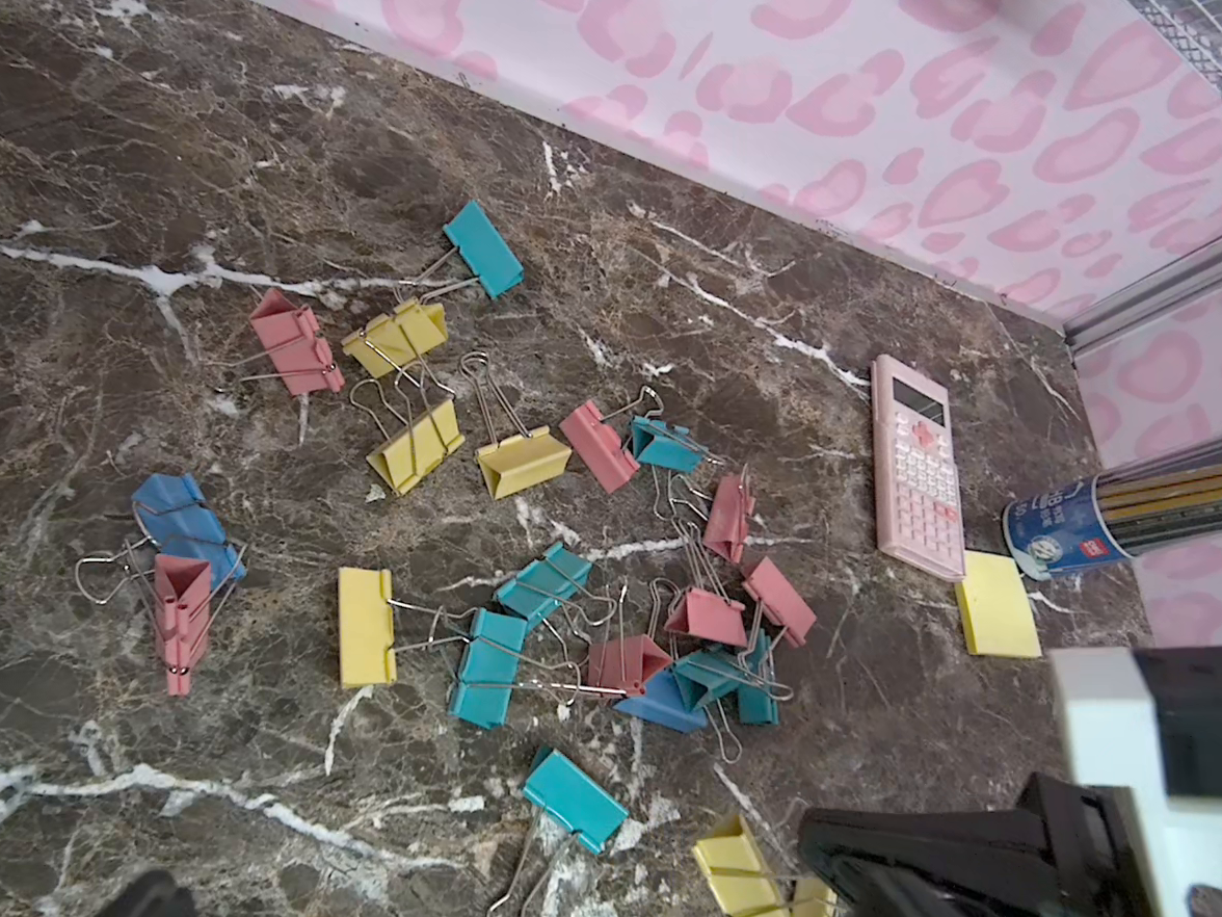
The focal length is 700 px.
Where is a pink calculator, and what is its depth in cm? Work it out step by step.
Pixel: (918, 511)
Edge pixels: (909, 367), (922, 568)
Span in pixels = √((922 - 909)² + (568 - 367)²) = 201 px
Real span ≈ 16.5 cm
Depth = focal length · real span / span in pixels = 700 · 16.5 / 201 = 57.5 cm
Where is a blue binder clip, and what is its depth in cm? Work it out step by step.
Pixel: (662, 446)
Edge pixels: (631, 437), (706, 453)
Span in pixels = √((706 - 631)² + (453 - 437)²) = 77 px
Real span ≈ 5.0 cm
Depth = focal length · real span / span in pixels = 700 · 5.0 / 77 = 45.5 cm
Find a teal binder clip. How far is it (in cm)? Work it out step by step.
Pixel: (564, 792)
Edge pixels: (533, 766), (613, 834)
Span in pixels = √((613 - 533)² + (834 - 766)²) = 105 px
Real span ≈ 5.2 cm
Depth = focal length · real span / span in pixels = 700 · 5.2 / 105 = 34.7 cm
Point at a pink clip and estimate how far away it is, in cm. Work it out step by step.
Pixel: (766, 580)
Edge pixels: (752, 567), (806, 633)
Span in pixels = √((806 - 752)² + (633 - 567)²) = 85 px
Real span ≈ 5.2 cm
Depth = focal length · real span / span in pixels = 700 · 5.2 / 85 = 42.8 cm
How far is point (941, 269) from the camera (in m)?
0.703
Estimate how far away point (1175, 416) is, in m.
0.722
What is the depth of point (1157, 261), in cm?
71.3
